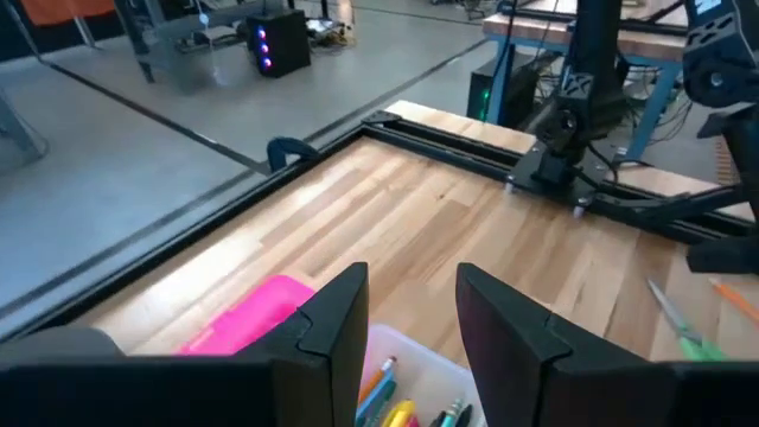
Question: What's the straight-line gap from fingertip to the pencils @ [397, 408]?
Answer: Approximately 0.288 m

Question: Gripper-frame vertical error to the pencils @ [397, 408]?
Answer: Down by 0.230 m

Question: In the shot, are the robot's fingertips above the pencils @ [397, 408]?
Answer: Yes

